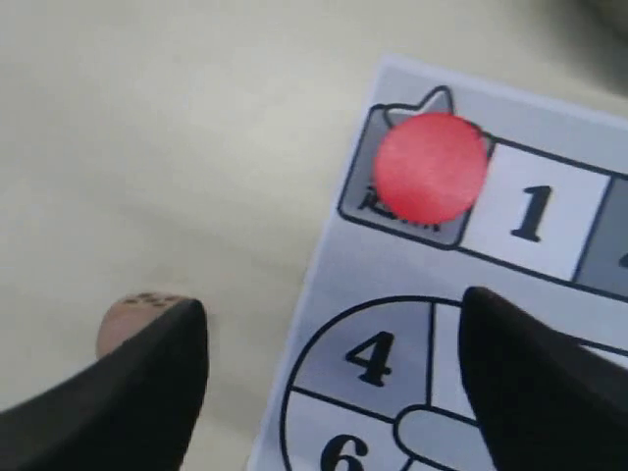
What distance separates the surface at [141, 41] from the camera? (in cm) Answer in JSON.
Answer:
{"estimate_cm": 21.3}
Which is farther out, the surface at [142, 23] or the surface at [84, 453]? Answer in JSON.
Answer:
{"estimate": "surface at [142, 23]"}
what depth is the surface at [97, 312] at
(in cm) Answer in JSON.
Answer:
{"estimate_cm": 21.9}
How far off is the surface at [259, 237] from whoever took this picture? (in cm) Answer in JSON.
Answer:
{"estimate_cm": 21.0}
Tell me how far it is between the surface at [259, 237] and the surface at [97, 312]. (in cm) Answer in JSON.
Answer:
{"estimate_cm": 8.2}
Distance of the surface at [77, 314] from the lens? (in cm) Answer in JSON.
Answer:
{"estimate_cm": 22.1}
